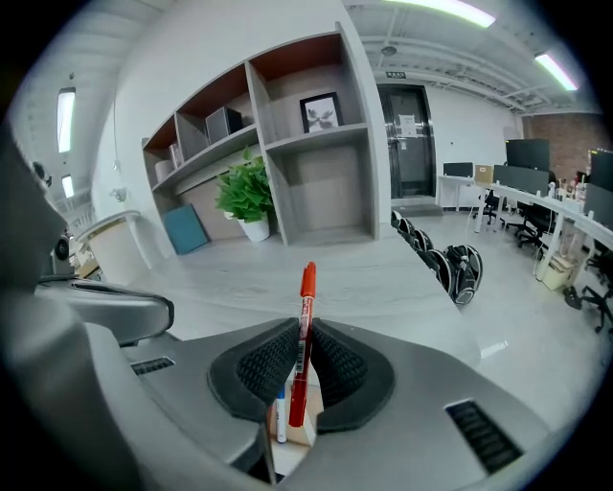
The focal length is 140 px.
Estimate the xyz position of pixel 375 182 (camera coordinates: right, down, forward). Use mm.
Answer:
(161, -144, 302)

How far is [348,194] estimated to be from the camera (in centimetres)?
44.0

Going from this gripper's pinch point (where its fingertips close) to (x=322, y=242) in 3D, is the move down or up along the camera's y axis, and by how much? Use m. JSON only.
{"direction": "up", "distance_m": 0.061}

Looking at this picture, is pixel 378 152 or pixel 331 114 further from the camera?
pixel 378 152

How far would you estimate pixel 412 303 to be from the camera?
0.166 m

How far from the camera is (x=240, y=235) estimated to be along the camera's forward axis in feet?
2.000

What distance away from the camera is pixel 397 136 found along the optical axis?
2.174 m

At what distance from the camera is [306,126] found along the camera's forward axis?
0.347 metres

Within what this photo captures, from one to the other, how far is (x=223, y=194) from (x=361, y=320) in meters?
0.444

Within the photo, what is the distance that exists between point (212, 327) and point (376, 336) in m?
0.235

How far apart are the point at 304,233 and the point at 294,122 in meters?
0.364

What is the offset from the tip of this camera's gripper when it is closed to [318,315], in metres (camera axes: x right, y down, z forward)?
(0.024, 0.045, 0.080)

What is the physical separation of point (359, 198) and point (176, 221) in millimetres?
777

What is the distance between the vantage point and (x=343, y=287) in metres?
0.228

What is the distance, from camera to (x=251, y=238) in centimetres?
50.3

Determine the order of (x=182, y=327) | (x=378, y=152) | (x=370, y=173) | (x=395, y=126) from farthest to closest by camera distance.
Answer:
(x=395, y=126) → (x=378, y=152) → (x=370, y=173) → (x=182, y=327)

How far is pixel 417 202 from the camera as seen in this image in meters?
2.440

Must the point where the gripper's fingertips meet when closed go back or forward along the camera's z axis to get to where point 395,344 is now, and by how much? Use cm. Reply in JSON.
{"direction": "back", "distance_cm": 4.5}

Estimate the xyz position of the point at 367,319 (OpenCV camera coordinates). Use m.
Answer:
(0.077, 0.095, 0.164)

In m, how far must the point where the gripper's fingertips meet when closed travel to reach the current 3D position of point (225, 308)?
0.190

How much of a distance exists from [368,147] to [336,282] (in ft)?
1.002

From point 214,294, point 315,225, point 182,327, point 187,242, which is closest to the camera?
point 182,327

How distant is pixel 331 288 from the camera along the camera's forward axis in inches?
9.14

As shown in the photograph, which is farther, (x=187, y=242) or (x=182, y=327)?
(x=187, y=242)

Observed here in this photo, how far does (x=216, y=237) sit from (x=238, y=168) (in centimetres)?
43.5

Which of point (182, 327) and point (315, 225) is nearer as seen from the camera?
point (182, 327)

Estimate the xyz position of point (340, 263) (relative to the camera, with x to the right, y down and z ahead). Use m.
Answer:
(0.070, 0.038, 0.293)
